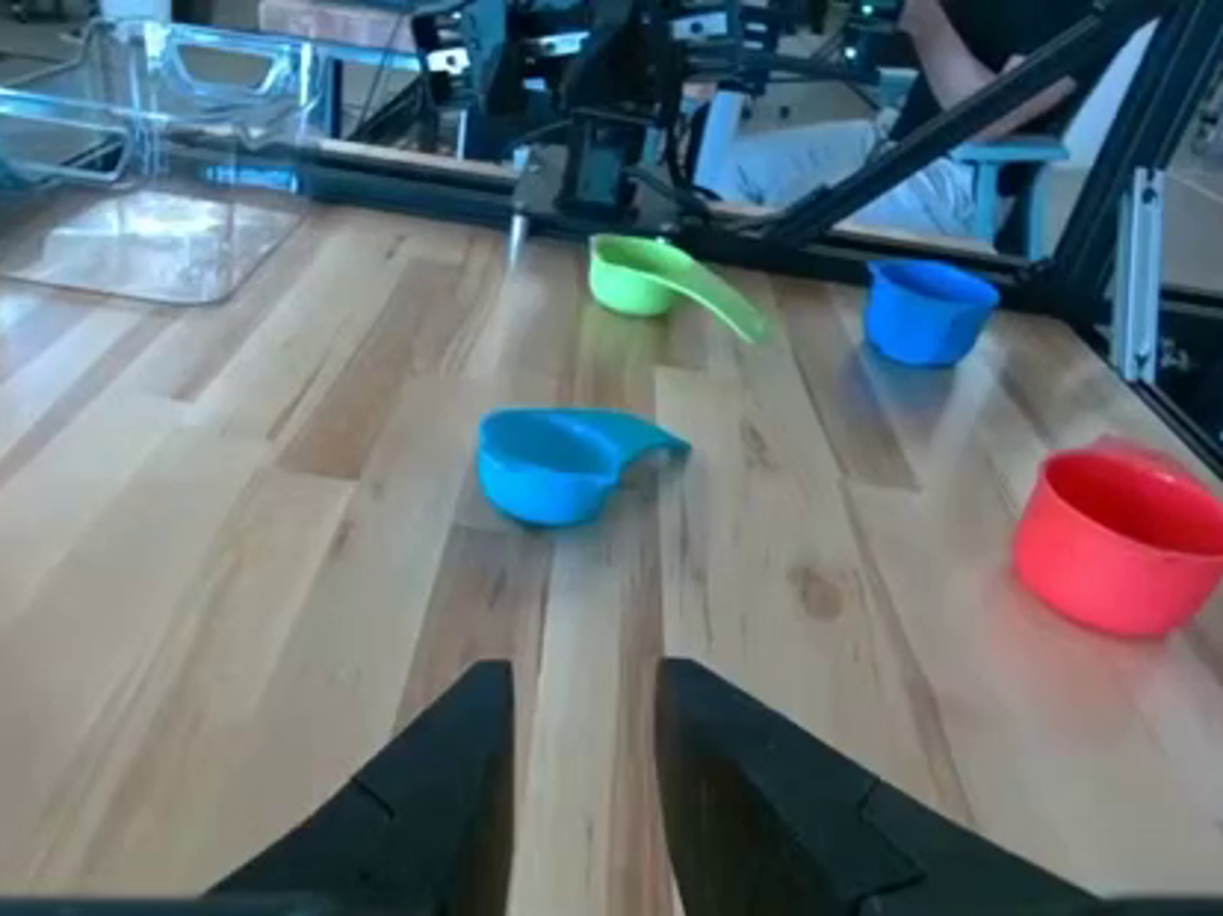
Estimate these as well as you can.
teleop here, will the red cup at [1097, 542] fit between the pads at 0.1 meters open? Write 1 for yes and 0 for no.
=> 1
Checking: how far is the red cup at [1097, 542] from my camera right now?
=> 37.1 centimeters
